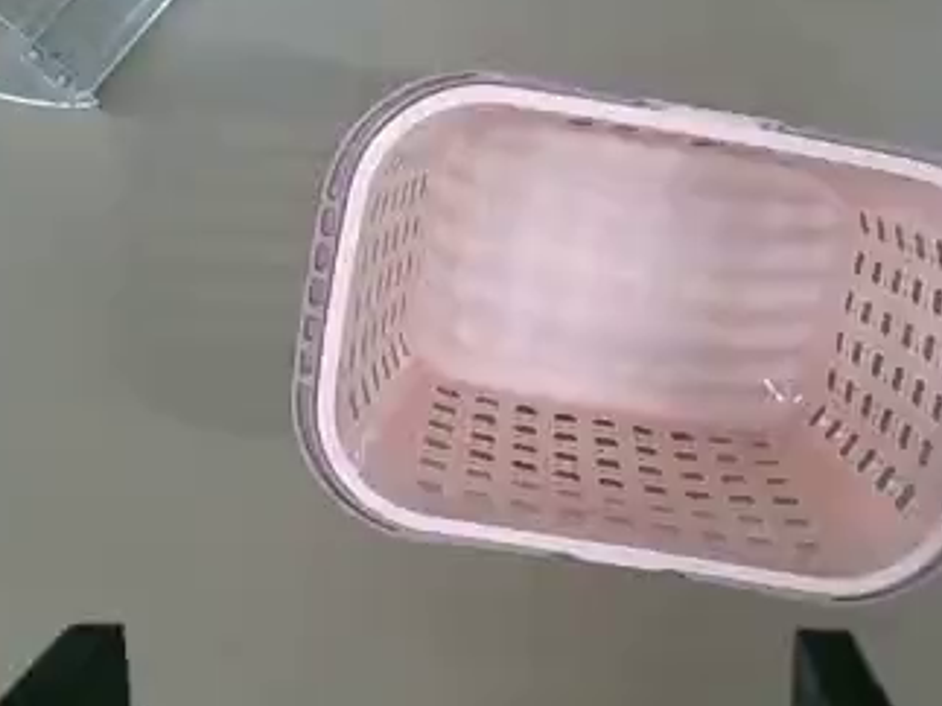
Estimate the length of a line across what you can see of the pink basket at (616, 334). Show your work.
Actual size ~ 19.7 cm
Edges: (631, 563), (700, 113)
Apparent size = sqrt((700 - 631)**2 + (563 - 113)**2) = 455 px
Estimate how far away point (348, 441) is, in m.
0.487
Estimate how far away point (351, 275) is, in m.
0.466
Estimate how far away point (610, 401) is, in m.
0.650
